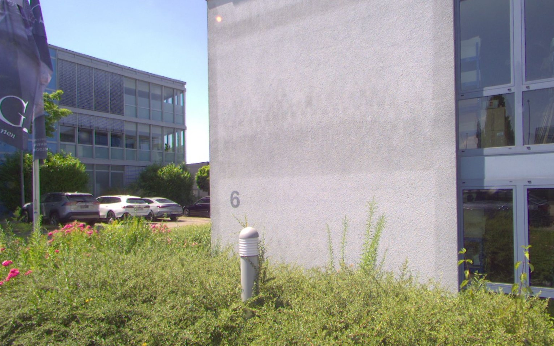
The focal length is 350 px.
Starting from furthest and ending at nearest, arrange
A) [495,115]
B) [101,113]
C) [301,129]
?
[101,113] > [301,129] > [495,115]

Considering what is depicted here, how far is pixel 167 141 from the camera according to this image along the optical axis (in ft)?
127

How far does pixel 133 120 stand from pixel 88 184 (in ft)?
26.6

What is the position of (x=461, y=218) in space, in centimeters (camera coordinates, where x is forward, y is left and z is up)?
(596, -322, -77)

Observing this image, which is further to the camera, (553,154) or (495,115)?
(495,115)

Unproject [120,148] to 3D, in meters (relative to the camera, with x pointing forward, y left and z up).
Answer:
(30.42, 12.90, 1.90)

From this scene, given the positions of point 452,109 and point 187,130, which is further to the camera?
point 187,130

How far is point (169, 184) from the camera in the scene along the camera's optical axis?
2878 centimetres

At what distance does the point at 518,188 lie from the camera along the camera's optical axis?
5.52m

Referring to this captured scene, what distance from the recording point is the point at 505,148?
18.5 ft

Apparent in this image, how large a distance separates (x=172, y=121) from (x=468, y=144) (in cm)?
3096

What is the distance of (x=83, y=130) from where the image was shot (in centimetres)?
3287

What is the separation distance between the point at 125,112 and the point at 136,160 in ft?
12.9

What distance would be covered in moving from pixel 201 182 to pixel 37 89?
31.3 meters

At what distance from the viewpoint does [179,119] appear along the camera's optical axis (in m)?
34.9

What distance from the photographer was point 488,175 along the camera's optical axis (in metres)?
5.77

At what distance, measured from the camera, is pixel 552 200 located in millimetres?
9029

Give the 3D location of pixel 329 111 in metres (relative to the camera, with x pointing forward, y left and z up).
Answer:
(7.29, -1.08, 1.22)

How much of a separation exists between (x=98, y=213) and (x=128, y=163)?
13.3 m

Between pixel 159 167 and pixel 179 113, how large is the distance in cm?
752

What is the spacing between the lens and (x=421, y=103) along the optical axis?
20.6ft

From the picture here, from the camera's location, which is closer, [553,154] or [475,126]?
[553,154]

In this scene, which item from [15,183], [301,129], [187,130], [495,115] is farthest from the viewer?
[187,130]
